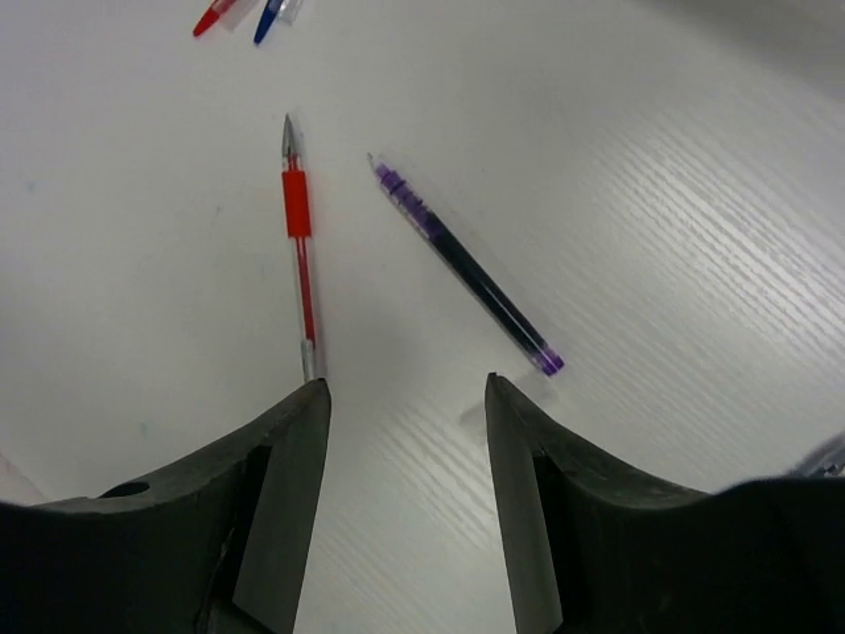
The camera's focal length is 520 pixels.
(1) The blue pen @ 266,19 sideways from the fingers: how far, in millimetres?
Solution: left: 64 mm
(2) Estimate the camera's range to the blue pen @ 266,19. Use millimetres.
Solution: roughly 227 mm
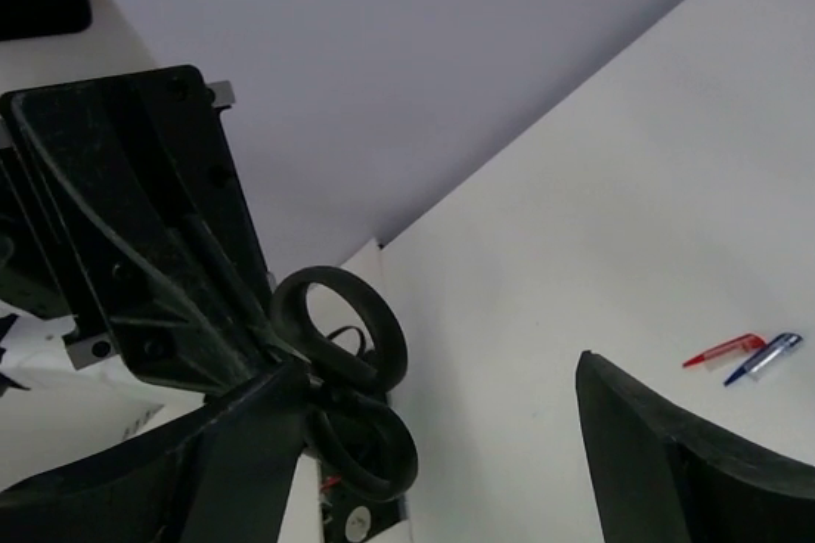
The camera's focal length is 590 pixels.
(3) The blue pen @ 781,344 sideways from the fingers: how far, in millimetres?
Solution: right: 195 mm
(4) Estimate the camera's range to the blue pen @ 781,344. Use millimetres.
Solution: roughly 343 mm
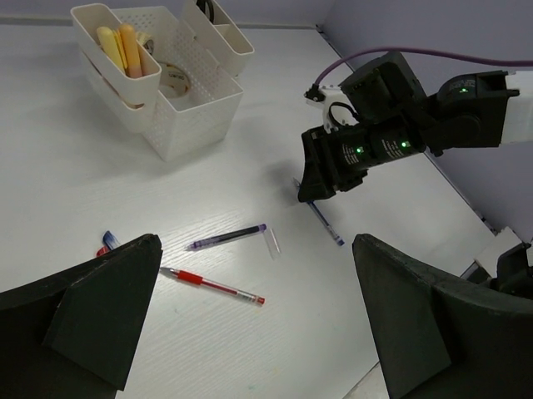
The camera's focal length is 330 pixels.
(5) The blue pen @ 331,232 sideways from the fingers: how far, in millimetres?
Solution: right: 108 mm
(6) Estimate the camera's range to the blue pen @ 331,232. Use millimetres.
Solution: roughly 526 mm
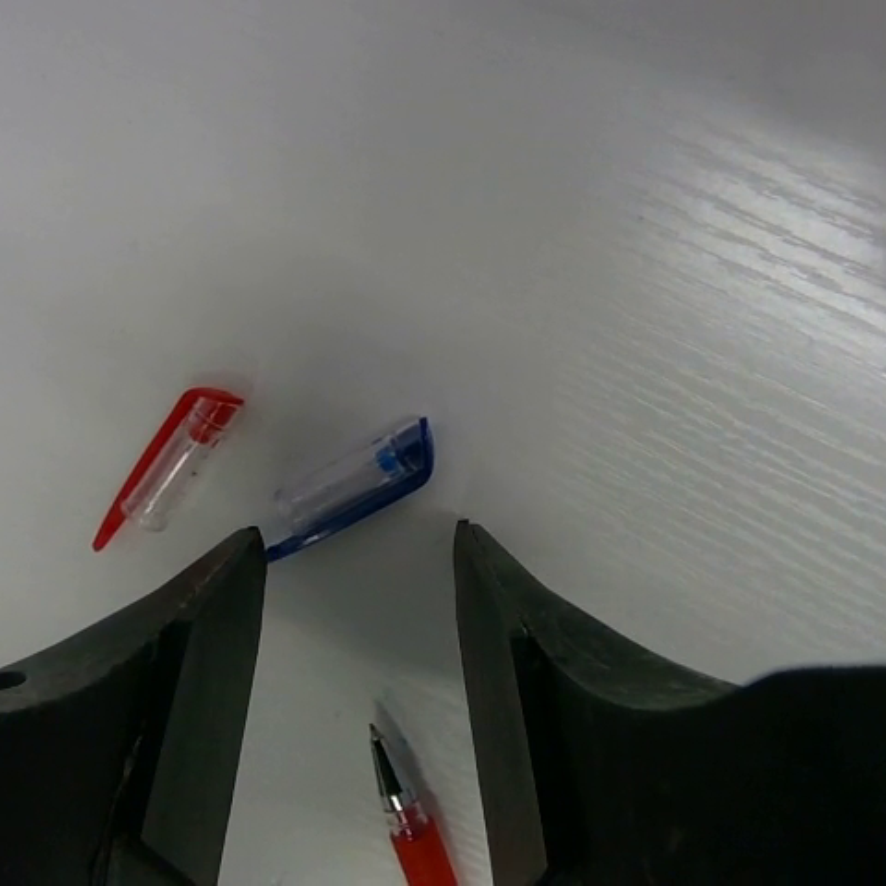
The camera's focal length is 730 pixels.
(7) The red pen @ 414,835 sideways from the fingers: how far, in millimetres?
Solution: right: 12 mm
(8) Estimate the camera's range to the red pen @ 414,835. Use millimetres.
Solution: roughly 156 mm
